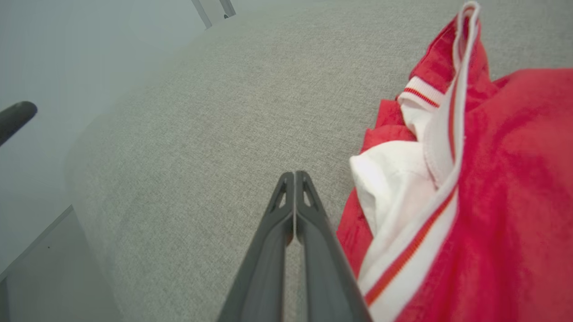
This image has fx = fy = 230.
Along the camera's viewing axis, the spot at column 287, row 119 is 196 mm out.
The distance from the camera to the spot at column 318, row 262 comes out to 64 mm.
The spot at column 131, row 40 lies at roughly 733 mm from the camera.
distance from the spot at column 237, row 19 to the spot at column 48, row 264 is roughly 1102 mm
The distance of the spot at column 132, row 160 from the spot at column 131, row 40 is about 706 mm.
